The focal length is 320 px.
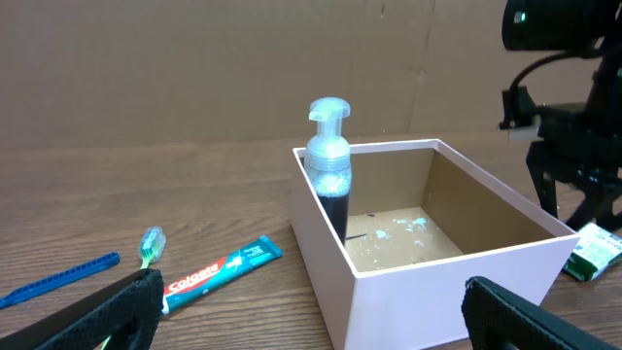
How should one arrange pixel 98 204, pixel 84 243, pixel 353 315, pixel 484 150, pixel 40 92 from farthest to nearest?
pixel 484 150
pixel 40 92
pixel 98 204
pixel 84 243
pixel 353 315

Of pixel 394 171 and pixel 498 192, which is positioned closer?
pixel 498 192

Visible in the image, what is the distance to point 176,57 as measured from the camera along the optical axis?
51.2 centimetres

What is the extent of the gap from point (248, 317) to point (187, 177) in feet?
0.889

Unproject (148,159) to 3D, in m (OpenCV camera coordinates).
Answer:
(-0.271, -0.027, 0.521)

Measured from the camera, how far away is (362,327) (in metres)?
0.221

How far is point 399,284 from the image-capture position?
20.4cm

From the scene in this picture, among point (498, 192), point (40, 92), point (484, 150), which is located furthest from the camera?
point (484, 150)

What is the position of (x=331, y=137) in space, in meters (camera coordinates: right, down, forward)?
(0.018, -0.035, 0.284)

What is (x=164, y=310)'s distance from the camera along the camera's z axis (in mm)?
266

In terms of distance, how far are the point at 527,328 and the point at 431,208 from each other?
1.174 feet

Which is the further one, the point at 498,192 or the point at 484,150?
the point at 484,150

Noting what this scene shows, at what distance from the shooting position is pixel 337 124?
0.286 meters

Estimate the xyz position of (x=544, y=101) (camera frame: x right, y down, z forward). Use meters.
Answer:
(0.535, -0.171, 0.717)

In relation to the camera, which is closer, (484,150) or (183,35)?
(183,35)

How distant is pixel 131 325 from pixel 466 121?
0.751 metres

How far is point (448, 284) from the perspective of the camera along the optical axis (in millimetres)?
212

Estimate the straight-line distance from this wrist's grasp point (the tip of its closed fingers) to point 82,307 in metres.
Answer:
0.056

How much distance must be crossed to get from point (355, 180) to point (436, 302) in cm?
18.3

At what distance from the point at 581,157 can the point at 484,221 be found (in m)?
0.105

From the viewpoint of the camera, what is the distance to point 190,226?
0.380m

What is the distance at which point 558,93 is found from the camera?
71.4 centimetres

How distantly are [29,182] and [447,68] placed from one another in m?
0.733

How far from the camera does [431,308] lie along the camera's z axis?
224mm

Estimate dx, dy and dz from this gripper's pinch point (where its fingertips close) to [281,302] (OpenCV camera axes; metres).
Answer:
(-0.027, 0.083, 0.195)

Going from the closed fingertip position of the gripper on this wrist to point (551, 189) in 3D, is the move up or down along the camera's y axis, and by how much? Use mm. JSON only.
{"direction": "up", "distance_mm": 23}

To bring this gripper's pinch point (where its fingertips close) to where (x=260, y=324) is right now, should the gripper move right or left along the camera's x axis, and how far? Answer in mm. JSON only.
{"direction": "left", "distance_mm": 43}
